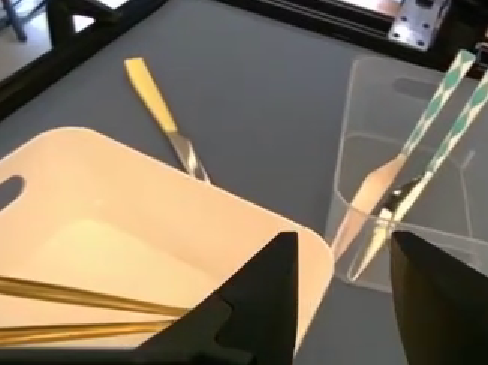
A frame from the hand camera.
Which side of centre, right or left, is the only one the part of the white tray at pixel <116, 228> is present in?
=> left
Which word, right or left, makes 'the silver blade at pixel <181, 144> is not to the ___ of the gripper' true from the camera's view?
=> right
Moving sideways at a steady speed, the white tray at pixel <116, 228> would exit the picture slowest by heading which way, right or left?
=> right
